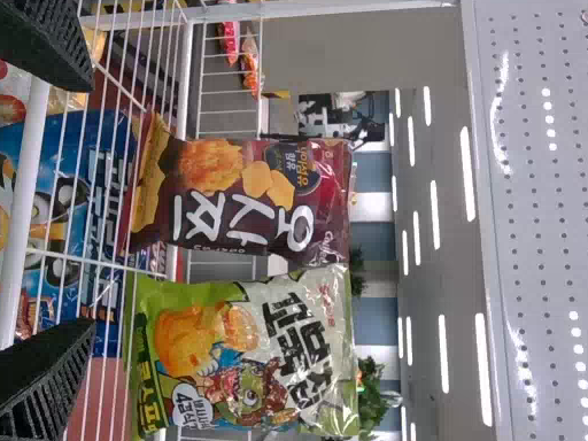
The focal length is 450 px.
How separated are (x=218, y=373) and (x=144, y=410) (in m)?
0.074

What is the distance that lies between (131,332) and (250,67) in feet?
4.325

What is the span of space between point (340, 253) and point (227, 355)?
6.49 inches

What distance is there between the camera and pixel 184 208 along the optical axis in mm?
426

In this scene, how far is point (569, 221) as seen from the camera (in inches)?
18.65

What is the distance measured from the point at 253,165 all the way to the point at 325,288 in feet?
0.485

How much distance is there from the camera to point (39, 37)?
0.390 ft

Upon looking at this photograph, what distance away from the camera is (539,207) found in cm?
48.0

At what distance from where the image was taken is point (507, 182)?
488 millimetres

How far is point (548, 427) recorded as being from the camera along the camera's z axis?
444 mm

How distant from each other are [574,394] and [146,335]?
41.0 centimetres

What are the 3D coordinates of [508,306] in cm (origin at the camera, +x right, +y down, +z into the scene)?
(21.5, 8.6, 46.7)

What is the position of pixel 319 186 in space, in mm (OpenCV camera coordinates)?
(27, -37, 489)

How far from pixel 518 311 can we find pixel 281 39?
1871mm

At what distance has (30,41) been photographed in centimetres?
12.0

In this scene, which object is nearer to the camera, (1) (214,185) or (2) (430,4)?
(1) (214,185)

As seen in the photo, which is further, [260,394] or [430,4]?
[430,4]

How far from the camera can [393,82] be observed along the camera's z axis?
2.350 m

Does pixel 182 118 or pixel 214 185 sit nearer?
pixel 214 185

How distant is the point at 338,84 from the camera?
2.387 meters

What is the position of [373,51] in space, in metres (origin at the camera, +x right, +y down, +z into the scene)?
(0.376, -0.803, 2.121)
